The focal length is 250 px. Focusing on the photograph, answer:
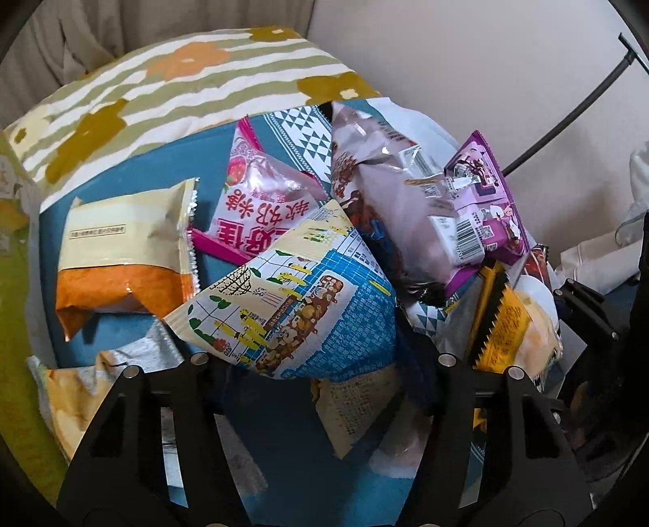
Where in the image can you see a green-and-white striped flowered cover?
(170, 97)

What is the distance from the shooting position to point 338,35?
2.530ft

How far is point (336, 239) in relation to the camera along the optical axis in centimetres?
10.8

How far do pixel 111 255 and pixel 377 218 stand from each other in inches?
5.45

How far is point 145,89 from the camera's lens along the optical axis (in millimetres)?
452

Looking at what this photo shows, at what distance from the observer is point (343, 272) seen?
3.80 inches

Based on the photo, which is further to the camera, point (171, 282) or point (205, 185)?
point (205, 185)

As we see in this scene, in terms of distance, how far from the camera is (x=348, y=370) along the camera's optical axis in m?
0.089

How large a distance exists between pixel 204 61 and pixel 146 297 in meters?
0.814

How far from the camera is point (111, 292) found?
9.3cm

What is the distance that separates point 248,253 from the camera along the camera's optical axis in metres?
0.151

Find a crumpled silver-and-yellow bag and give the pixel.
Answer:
(81, 385)

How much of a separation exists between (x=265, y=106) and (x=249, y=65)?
248mm

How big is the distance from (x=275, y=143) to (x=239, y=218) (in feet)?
0.380

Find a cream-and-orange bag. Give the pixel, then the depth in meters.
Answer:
(122,251), 0.099 meters

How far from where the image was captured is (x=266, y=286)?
88 mm

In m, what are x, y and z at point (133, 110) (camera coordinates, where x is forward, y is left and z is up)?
(0.416, 0.478, 0.347)

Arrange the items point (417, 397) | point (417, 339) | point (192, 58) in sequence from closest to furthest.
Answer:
1. point (417, 397)
2. point (417, 339)
3. point (192, 58)

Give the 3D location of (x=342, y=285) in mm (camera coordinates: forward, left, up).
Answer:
(94, -7, -14)

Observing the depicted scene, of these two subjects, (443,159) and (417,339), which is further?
(443,159)
